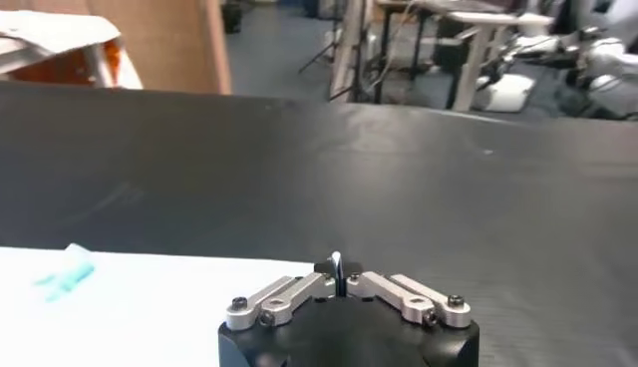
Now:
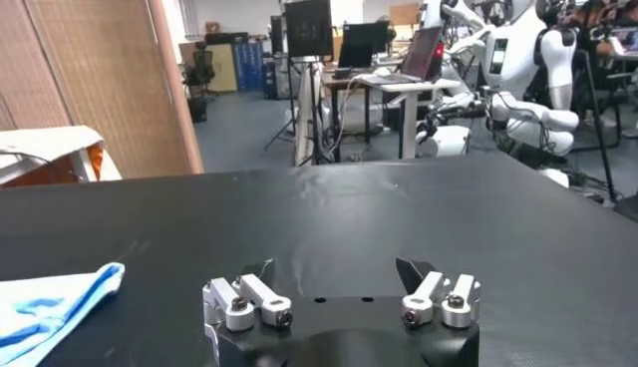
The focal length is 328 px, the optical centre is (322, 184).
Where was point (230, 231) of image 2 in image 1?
[257, 190]
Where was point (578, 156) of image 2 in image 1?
out of view
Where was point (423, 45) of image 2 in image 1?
out of view
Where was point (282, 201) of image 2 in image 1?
[332, 152]
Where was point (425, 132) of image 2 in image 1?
[486, 78]
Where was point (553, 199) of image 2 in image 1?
out of view
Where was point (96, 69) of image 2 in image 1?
out of view
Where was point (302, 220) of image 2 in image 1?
[361, 189]
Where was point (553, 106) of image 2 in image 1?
out of view
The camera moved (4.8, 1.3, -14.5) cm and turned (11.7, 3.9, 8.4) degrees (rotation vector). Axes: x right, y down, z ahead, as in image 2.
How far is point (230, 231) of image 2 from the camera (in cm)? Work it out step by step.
Same point in image 1: (257, 190)
Lens distortion: small
With the camera's turn undone = (257, 190) rotated by (-11.7, -3.9, -8.4) degrees = (238, 270)
Parallax in y = 270 − 231 = 39 px
Pixels from centre = 270 − 184 = 86 px
Depth = (focal length × move down − pixels from centre × move ahead) / parallax = (328 × 1.3 − 86 × (-14.5)) / 39 = (426.4 − (-1247)) / 39 = 1673.4 / 39 = 42.9 cm
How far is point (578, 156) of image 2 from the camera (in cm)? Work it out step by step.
Same point in image 1: out of view, so can't triangulate
Estimated depth ≈ 258.9 cm
